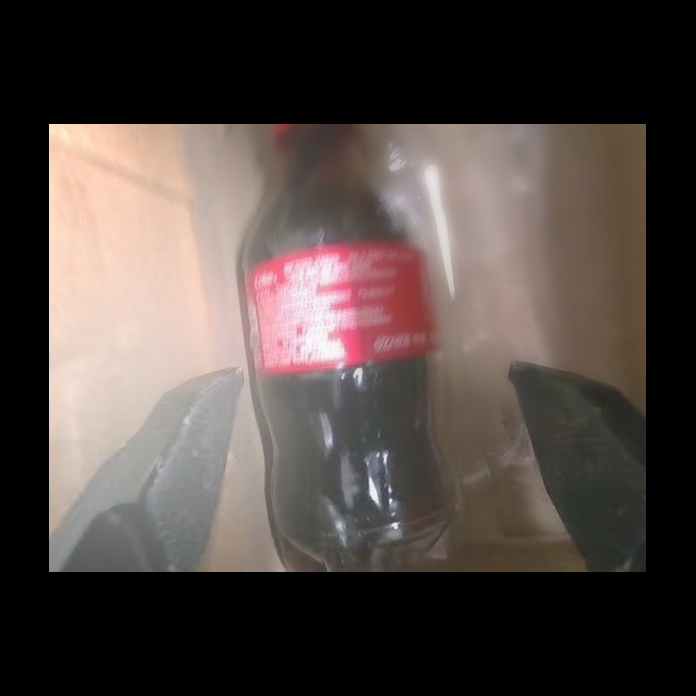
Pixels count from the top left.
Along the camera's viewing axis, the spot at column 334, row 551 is eleven centimetres out.
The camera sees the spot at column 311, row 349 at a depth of eleven centimetres.
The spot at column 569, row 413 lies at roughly eight centimetres from the camera.
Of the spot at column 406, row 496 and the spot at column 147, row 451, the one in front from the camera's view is the spot at column 147, row 451.
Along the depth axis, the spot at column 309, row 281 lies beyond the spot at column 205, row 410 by three centimetres.
